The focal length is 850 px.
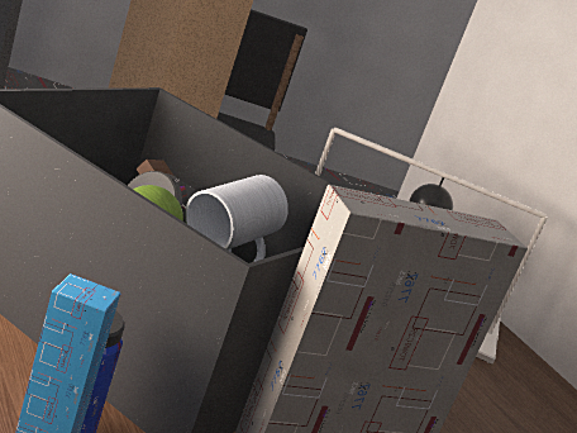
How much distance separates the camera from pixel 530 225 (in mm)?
1358

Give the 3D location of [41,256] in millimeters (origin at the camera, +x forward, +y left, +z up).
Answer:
(896, 262, -42)

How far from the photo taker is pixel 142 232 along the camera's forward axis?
0.810m

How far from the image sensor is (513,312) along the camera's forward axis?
1.372m

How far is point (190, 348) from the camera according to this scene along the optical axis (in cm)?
79.6

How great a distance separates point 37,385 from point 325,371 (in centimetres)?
25.8

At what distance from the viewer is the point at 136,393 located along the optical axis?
2.770 ft

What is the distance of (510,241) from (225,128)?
454 millimetres

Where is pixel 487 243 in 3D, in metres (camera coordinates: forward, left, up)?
(0.768, -0.181, -0.025)

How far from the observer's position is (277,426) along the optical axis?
79.6 centimetres

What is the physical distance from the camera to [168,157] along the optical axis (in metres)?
1.170

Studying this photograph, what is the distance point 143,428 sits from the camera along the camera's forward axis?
845mm

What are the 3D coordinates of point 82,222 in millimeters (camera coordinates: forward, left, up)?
(854, 207, -6)

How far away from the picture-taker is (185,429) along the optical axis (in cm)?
81.4
